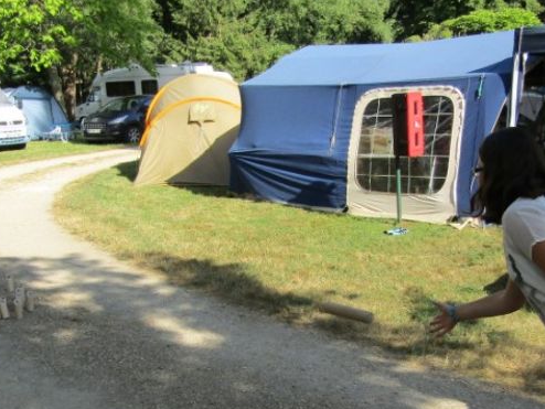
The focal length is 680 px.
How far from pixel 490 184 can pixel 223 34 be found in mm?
32484

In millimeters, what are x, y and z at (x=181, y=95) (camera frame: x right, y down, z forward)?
(-1904, -2261, 14625)

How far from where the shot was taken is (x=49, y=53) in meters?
25.9

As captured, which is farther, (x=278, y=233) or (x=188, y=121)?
(x=188, y=121)

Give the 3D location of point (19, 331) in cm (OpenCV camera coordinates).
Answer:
(-217, 109, 579)

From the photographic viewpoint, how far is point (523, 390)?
174 inches

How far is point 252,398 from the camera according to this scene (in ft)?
14.3

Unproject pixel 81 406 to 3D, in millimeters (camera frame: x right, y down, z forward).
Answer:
(-1231, 1300, 4296)

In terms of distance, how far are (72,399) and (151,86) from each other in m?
28.1

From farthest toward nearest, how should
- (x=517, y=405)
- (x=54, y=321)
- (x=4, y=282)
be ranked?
(x=4, y=282) > (x=54, y=321) > (x=517, y=405)

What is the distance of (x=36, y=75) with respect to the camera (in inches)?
1285

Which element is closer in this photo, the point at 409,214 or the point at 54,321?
the point at 54,321

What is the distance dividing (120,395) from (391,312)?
104 inches

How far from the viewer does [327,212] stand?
11106mm

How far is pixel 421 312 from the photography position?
600 centimetres

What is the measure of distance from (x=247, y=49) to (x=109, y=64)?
656 centimetres

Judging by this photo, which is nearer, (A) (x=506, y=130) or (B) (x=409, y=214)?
(A) (x=506, y=130)

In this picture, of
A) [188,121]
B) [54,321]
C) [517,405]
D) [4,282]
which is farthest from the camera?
[188,121]

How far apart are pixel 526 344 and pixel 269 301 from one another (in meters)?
2.39

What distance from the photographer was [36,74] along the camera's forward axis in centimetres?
3257

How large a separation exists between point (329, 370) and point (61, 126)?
85.8 feet

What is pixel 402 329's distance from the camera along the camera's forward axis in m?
5.61

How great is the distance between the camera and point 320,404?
168 inches
